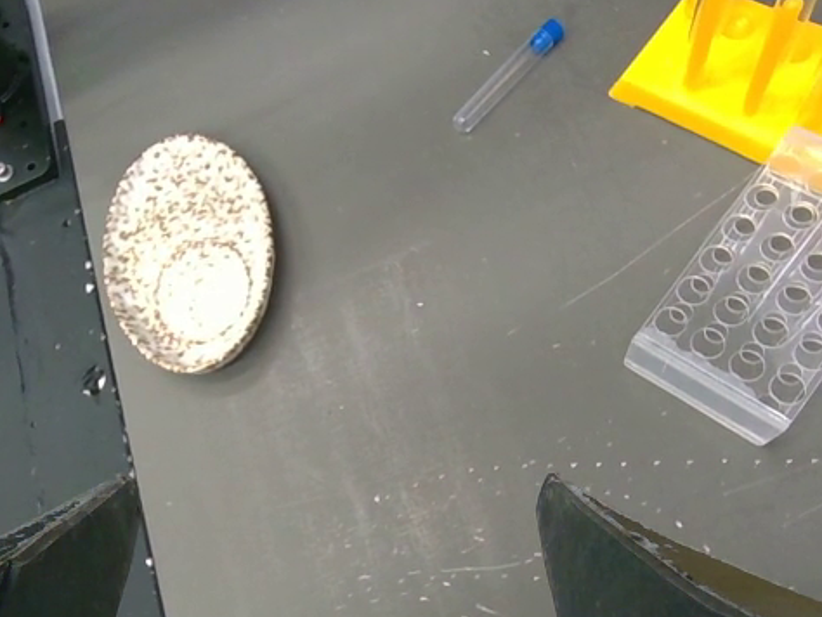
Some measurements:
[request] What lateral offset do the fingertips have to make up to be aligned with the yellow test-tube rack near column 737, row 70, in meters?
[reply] 0.21 m to the right.
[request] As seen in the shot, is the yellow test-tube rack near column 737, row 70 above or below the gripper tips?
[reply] Above.
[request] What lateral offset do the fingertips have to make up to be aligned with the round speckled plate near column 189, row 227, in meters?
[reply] 0.10 m to the left.
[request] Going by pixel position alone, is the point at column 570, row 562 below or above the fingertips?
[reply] Below.
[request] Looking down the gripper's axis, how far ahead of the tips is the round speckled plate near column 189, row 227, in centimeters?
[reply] 28 cm.
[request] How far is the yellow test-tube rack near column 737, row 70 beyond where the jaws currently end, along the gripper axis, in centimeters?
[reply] 29 cm.
